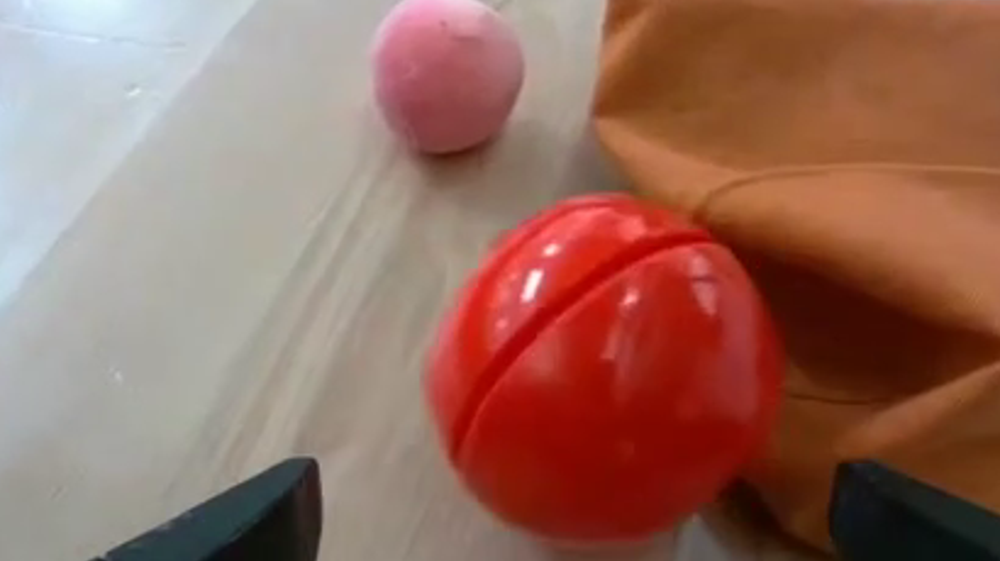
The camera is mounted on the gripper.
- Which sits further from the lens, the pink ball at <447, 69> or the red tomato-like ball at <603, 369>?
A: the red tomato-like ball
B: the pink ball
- B
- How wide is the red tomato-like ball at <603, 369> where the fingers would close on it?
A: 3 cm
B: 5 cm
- B
